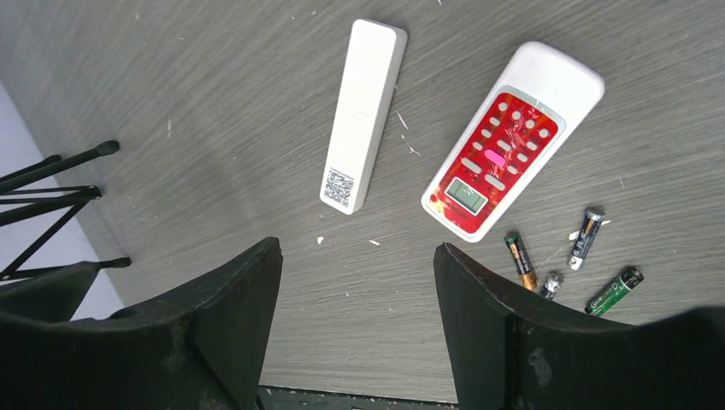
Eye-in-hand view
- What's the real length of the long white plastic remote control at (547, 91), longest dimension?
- Around 0.132 metres.
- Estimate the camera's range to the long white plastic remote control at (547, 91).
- Around 0.212 metres.
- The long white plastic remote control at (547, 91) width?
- Around 0.052 metres.
